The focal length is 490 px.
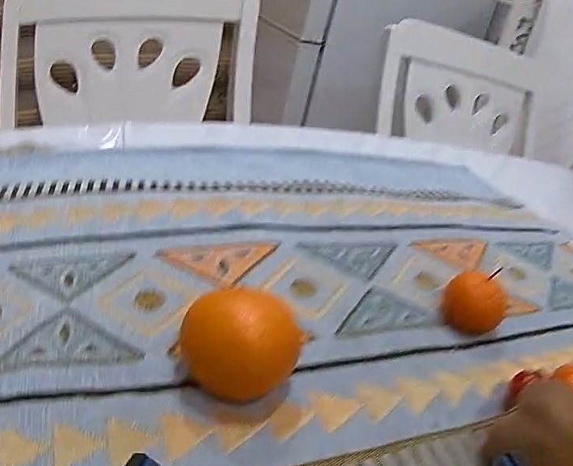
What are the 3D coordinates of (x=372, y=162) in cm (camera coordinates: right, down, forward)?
(9.8, -8.4, 56.3)

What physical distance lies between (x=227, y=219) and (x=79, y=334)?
0.496ft

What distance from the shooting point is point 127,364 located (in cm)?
24.1

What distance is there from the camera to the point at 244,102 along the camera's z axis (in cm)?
73.0

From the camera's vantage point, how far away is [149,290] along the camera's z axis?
0.956 feet

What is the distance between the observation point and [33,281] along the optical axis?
27.7 centimetres

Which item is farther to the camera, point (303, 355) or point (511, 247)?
point (511, 247)

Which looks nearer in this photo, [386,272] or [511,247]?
[386,272]

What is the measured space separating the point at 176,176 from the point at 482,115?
2.062 feet

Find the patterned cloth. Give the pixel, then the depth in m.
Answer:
(5, 316), 0.250 m

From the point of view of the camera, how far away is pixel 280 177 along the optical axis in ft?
1.522

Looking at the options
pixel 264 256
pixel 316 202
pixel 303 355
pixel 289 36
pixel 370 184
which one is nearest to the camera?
pixel 303 355

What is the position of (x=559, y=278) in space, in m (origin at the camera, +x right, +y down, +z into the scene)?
(0.256, 0.034, 0.410)

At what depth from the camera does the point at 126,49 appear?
0.641 meters

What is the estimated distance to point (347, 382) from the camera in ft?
0.852

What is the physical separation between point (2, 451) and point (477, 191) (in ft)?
1.790

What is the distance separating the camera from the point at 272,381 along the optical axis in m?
0.226

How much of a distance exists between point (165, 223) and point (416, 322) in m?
0.190
